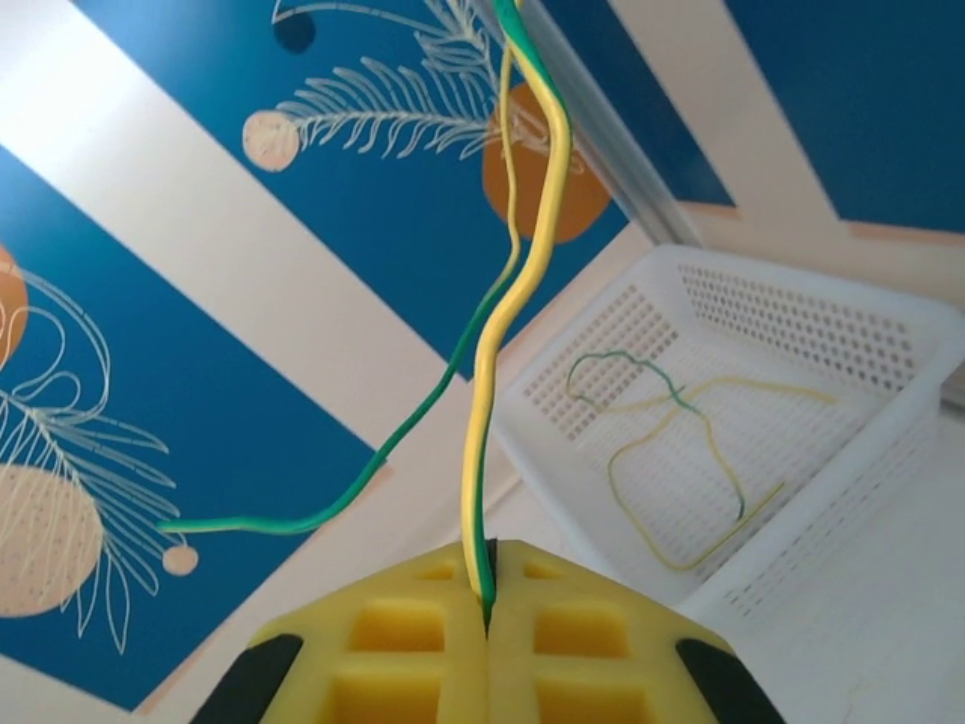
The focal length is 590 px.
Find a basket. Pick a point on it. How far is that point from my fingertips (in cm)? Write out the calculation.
Where the fingertips would meet: pixel (488, 574), depth ~ 9.4 cm
Basket: pixel (691, 309), depth ~ 61.9 cm
Ahead = object depth - fingertip depth = 61.9 - 9.4 = 52.5 cm
Right of the fingertips ~ 22.0 cm
Down from the fingertips ~ -8.8 cm
Straight-line distance = sqrt(ahead**2 + right**2 + down**2) = sqrt(52.5**2 + 22.0**2 + (-8.8)**2) = 57.6 cm
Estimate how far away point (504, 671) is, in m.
0.059
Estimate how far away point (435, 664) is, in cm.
6.0
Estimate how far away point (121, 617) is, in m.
0.629
